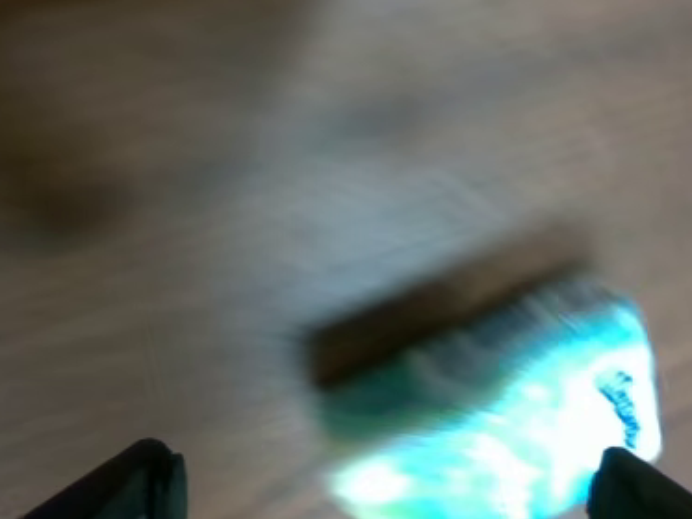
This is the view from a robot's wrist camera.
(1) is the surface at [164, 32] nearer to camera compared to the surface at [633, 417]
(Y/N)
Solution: Y
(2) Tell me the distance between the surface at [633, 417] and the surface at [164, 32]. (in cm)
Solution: 12.1
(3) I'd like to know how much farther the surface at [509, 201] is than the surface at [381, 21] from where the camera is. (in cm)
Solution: 2.4
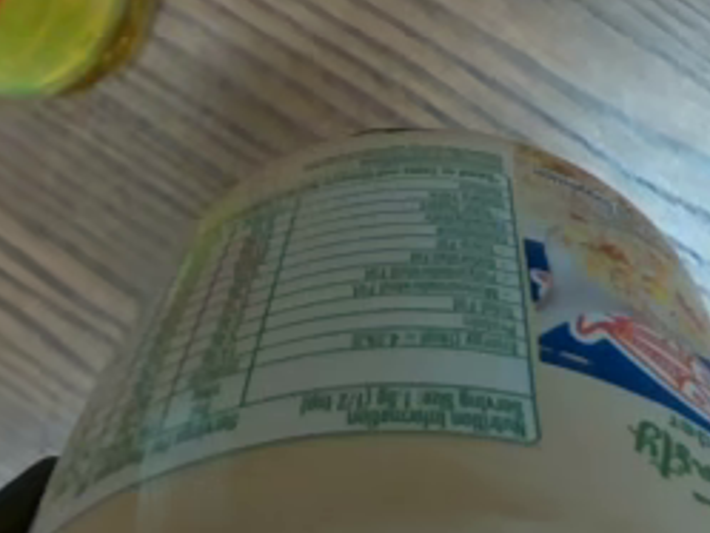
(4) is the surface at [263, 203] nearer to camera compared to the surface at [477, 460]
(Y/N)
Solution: N
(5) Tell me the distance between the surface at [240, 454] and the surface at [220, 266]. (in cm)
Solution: 2.6
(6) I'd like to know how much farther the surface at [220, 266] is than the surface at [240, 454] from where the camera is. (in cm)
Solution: 2.2
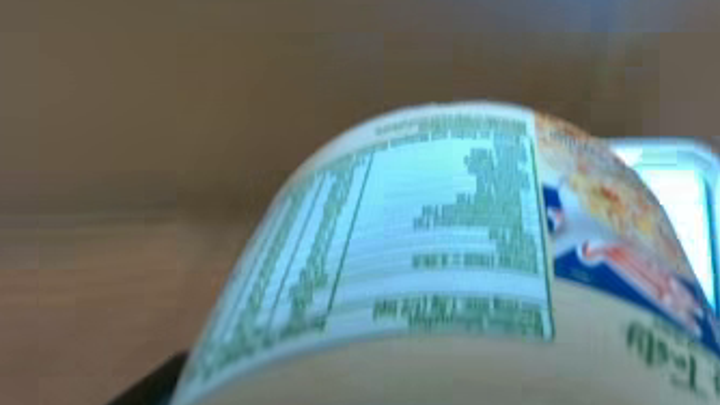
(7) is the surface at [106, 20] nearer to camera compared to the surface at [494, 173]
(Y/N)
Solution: N
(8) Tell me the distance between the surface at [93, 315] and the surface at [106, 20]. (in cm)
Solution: 18.5
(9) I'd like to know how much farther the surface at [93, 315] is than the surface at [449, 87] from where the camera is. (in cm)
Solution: 8.7
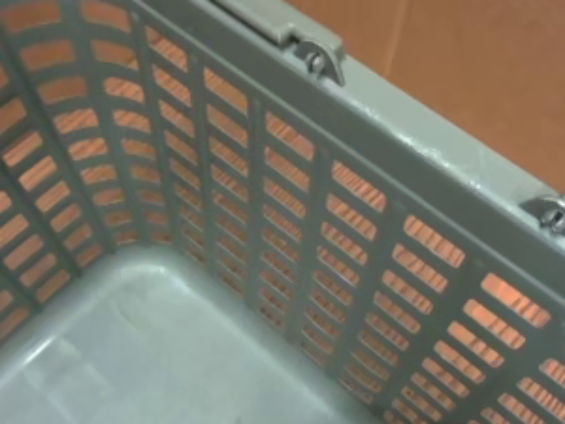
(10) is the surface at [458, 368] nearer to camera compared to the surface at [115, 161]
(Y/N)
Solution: Y
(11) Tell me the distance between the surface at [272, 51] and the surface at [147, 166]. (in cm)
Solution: 17.2
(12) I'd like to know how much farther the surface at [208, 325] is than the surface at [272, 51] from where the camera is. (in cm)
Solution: 19.8
